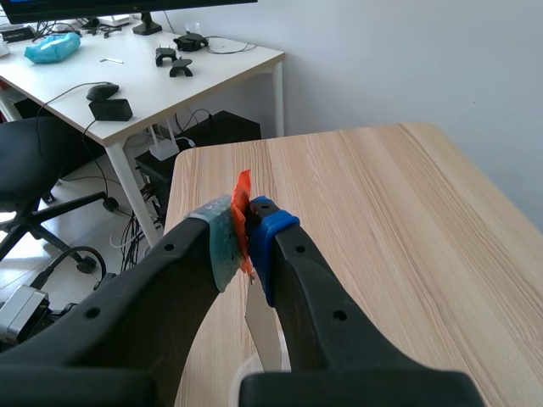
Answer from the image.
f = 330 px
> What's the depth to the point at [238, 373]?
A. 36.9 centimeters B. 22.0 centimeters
A. 36.9 centimeters
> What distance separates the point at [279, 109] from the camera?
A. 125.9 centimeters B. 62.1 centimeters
A. 125.9 centimeters
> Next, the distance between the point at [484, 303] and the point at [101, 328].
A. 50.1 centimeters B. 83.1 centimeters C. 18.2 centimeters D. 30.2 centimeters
A. 50.1 centimeters
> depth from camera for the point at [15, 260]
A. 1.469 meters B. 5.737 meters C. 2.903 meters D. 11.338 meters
A. 1.469 meters
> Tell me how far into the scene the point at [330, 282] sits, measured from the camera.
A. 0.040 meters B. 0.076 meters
B. 0.076 meters
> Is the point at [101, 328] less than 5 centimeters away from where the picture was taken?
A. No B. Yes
A. No
